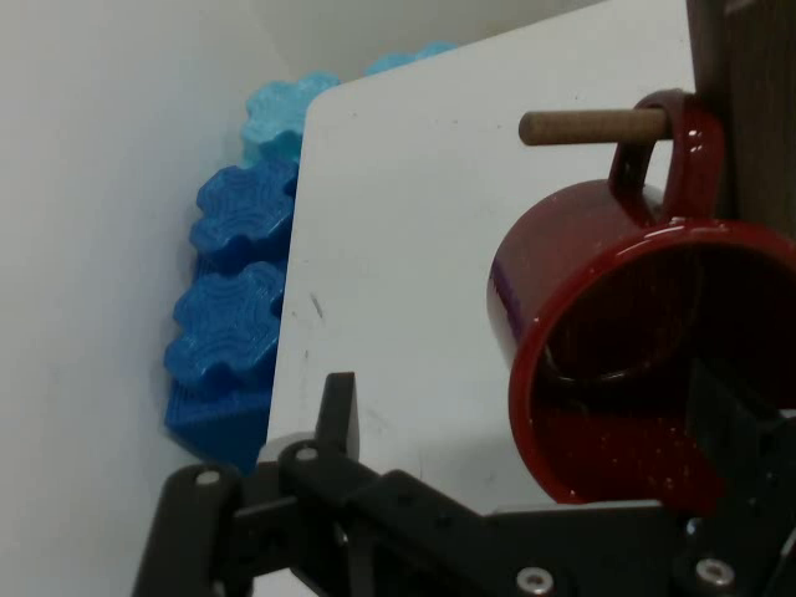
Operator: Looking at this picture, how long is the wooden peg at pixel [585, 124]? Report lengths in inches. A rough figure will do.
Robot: close to 2in
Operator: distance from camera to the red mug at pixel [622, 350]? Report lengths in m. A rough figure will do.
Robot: Estimated at 0.29m.
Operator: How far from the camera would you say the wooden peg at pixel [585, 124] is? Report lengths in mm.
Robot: Roughly 216mm from the viewpoint.
